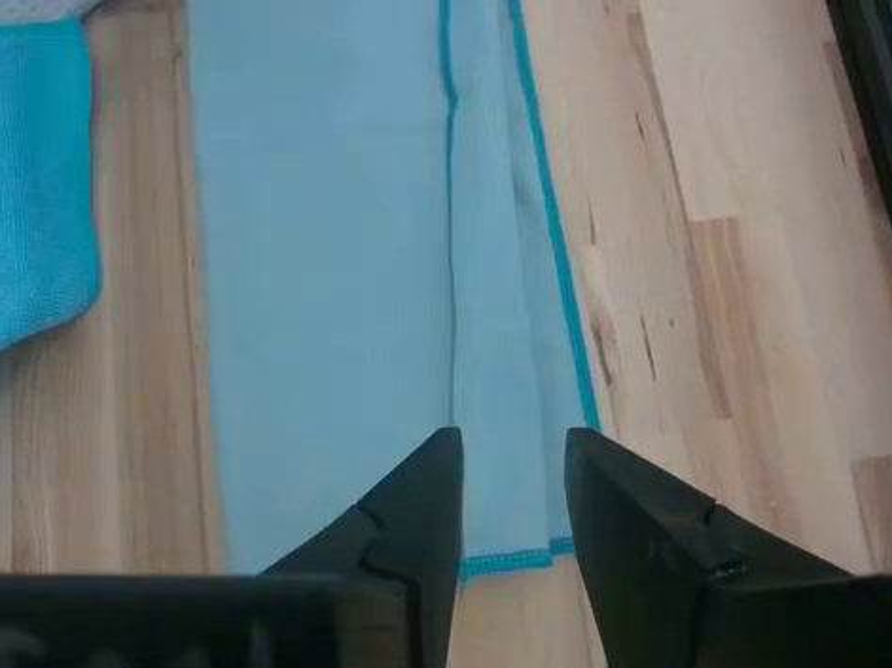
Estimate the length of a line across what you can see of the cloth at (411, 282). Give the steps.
Actual size ≈ 16.0 cm
Endpoints: (207, 296), (566, 273)
Apparent size = sqrt((566 - 207)^2 + (296 - 273)^2) = 360 px
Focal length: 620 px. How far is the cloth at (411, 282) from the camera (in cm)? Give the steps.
Depth = focal length * actual size / apparent size = 620 * 16.0 / 360 = 27.6 cm
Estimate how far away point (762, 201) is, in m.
0.285
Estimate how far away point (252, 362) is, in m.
0.265
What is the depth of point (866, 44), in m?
0.290
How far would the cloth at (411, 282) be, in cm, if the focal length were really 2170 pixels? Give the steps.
Depth = focal length * actual size / apparent size = 2170 * 16.0 / 360 = 96.4 cm
